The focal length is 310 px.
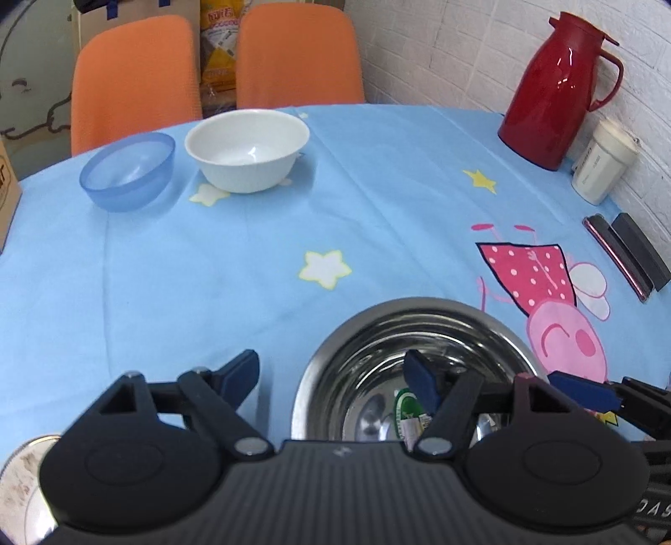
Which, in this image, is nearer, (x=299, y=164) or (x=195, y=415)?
(x=195, y=415)

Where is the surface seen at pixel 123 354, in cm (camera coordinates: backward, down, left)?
(-16.6, 5.1, 14.9)

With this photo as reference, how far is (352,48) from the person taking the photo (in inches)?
29.99

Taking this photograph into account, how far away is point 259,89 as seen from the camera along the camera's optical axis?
714 mm

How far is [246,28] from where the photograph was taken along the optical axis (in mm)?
600

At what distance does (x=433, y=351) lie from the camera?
0.170 meters

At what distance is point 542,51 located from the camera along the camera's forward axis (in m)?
0.344

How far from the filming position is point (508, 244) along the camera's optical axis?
0.296 metres

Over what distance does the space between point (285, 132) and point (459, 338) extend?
25.8 centimetres

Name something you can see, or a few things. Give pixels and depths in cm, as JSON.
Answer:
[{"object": "white bowl", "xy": [248, 149], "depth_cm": 30.5}, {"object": "red thermos", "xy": [556, 90], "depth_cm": 36.1}, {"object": "steel bowl", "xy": [374, 374], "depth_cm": 16.0}, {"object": "blue cartoon tablecloth", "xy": [252, 260], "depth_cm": 23.2}, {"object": "blue translucent bowl", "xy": [128, 170], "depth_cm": 26.5}]

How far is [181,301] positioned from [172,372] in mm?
53

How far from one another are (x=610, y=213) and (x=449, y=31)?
0.622m

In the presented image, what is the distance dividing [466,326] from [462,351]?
17 mm

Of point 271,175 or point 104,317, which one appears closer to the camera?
point 104,317

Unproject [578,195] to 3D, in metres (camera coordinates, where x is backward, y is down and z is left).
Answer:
(-0.431, -0.150, -0.419)

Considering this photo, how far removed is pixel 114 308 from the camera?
18.3 cm

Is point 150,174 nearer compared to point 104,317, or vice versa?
point 104,317

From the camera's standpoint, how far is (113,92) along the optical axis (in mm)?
513
